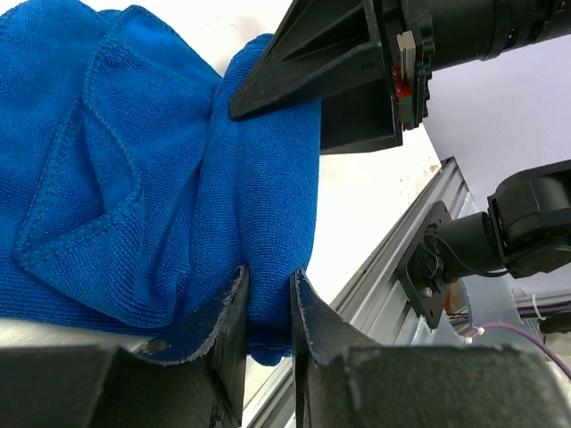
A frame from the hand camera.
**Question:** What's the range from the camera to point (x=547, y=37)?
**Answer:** About 175 millimeters from the camera.

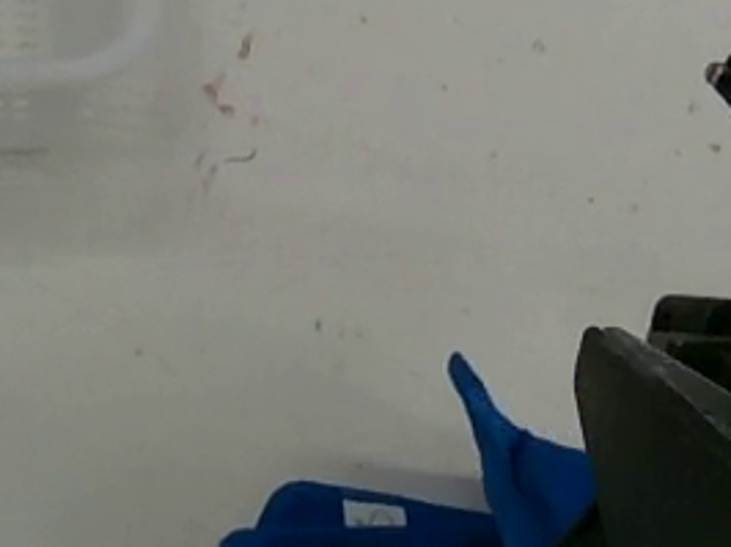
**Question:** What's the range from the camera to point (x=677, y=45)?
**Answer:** About 601 millimeters from the camera.

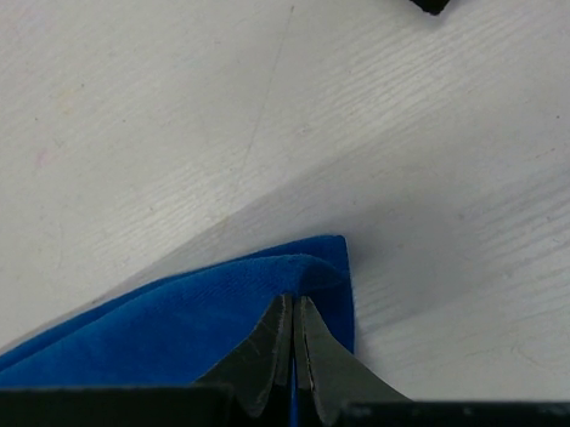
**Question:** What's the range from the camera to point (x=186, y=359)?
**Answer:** About 250 millimeters from the camera.

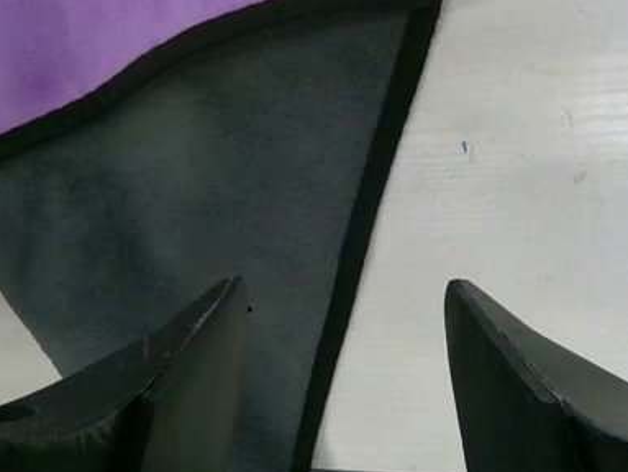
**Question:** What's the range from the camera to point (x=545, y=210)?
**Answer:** About 239 millimeters from the camera.

